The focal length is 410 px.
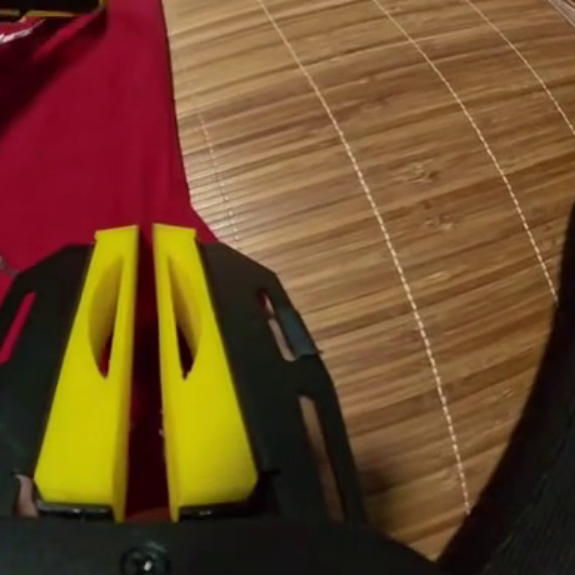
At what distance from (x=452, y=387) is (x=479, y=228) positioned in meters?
0.062

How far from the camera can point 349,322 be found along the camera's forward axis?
0.151m

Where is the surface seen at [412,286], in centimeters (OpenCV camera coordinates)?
(4.7, 0.0, 15.6)

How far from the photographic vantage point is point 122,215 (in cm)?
15.5

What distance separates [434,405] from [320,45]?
170mm

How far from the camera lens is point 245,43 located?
7.56 inches

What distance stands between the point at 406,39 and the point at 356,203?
104 millimetres

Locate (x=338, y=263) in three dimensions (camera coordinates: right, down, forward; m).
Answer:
(0.019, -0.009, 0.157)

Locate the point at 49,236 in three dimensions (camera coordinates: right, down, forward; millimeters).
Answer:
(-99, -21, 152)

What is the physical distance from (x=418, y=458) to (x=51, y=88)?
0.242m

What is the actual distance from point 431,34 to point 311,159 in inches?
4.22

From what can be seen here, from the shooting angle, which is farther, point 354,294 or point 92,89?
point 92,89

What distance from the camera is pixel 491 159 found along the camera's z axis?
17.1 centimetres

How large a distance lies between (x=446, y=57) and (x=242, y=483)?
0.692 ft

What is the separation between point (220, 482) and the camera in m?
0.064

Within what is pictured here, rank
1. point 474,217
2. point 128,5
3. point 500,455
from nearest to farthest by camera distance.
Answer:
point 500,455
point 474,217
point 128,5

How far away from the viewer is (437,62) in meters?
0.187

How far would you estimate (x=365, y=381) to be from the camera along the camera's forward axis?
5.74 inches

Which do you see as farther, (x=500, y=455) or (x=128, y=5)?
(x=128, y=5)

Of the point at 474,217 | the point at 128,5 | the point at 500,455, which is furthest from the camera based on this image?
the point at 128,5

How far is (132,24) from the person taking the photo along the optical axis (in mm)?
190

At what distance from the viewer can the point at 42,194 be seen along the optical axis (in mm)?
158

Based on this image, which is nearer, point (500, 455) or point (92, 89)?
point (500, 455)
